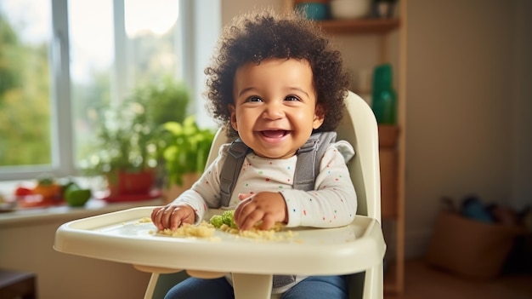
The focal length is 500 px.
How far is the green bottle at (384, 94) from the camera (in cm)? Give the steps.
Endpoints: (384, 63), (384, 124)
Physical size ~ 26.3 cm
Size in the image = 124 - 63 = 61 px
Depth = focal length * physical size / size in the image = 500 * 26.3 / 61 = 215.6 cm
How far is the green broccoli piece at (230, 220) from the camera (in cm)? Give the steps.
Endpoints: (230, 210), (234, 228)
Physical size ~ 3.1 cm
Size in the image = sqrt((234 - 230)**2 + (228 - 210)**2) = 18 px
Depth = focal length * physical size / size in the image = 500 * 3.1 / 18 = 86.1 cm
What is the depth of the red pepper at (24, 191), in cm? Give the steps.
Endpoints: (14, 192), (33, 192)
Physical size ~ 7.5 cm
Size in the image = 33 - 14 = 19 px
Depth = focal length * physical size / size in the image = 500 * 7.5 / 19 = 197.4 cm
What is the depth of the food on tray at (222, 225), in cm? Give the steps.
Endpoints: (150, 231), (293, 236)
Physical size ~ 21.9 cm
Size in the image = sqrt((293 - 150)**2 + (236 - 231)**2) = 143 px
Depth = focal length * physical size / size in the image = 500 * 21.9 / 143 = 76.6 cm
